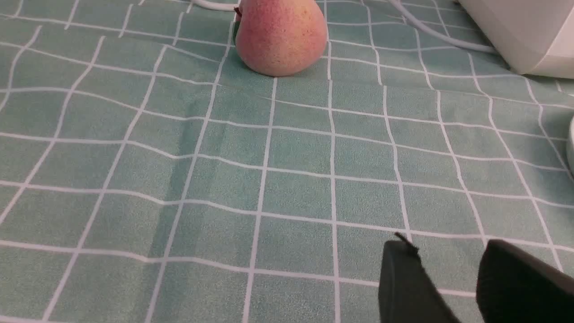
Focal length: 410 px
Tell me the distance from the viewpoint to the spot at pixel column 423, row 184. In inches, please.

The camera is 10.9 inches from the spot at pixel column 423, row 184.

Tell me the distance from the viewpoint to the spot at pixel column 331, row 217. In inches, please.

The camera is 9.6 inches from the spot at pixel column 331, row 217.

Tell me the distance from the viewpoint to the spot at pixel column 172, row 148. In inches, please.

The camera is 10.5 inches from the spot at pixel column 172, row 148.

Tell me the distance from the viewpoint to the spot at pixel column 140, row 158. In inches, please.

The camera is 10.0 inches from the spot at pixel column 140, row 158.

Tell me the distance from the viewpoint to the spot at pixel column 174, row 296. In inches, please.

The camera is 7.7 inches from the spot at pixel column 174, row 296.

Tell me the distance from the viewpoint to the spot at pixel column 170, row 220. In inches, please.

The camera is 8.9 inches from the spot at pixel column 170, row 220.

